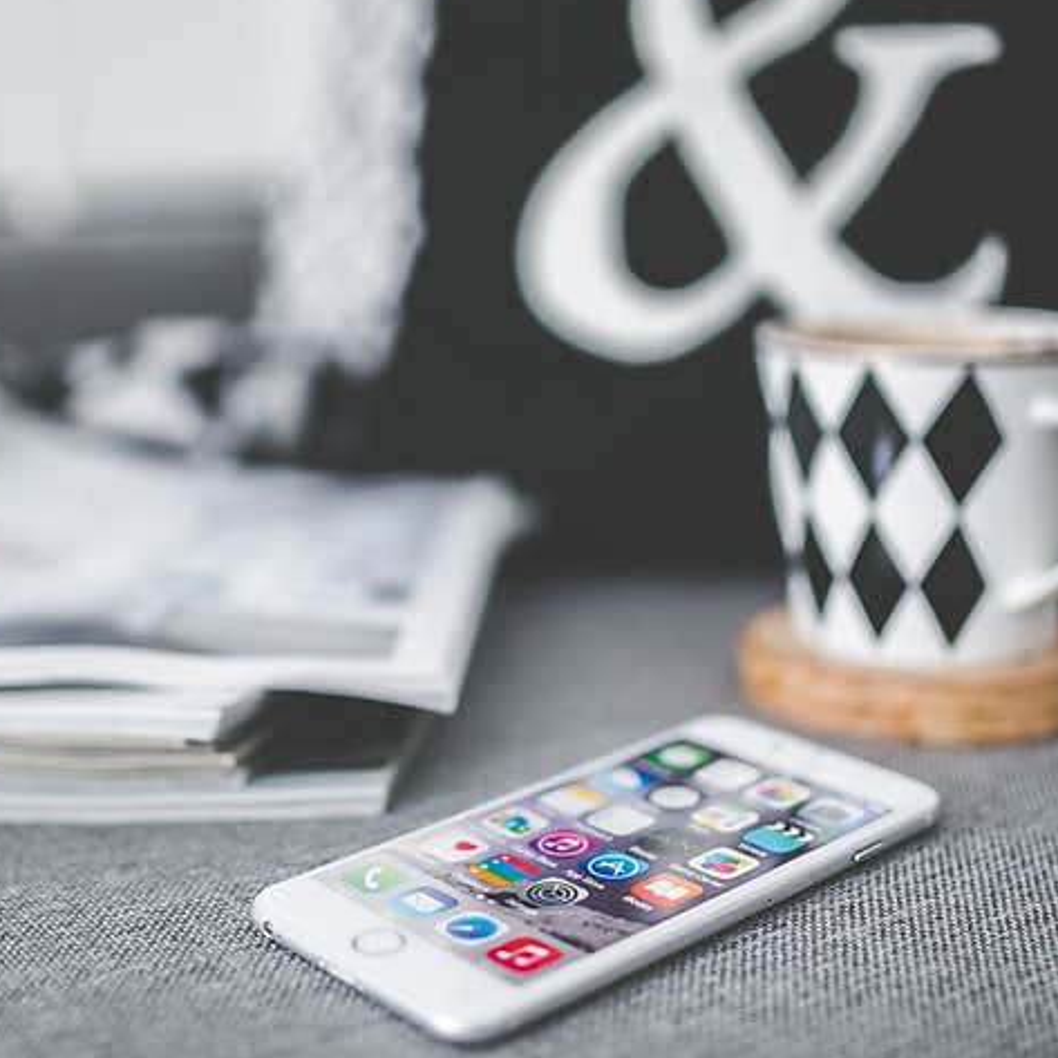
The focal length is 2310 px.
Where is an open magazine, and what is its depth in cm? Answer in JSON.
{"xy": [10, 631], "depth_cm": 52.8}
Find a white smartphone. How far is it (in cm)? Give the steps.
Location: (589, 871)
Edge pixels: (307, 958), (931, 790)
Size in the image = √((931 - 307)² + (958 - 790)²) = 646 px
Real size ≈ 12.8 cm
Distance from the camera = focal length · real size / size in the image = 2310 · 12.8 / 646 = 45.8 cm
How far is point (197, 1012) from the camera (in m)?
0.426
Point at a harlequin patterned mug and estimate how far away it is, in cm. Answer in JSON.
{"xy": [945, 479], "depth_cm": 51.9}
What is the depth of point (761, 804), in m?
0.485
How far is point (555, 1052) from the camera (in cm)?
41.2
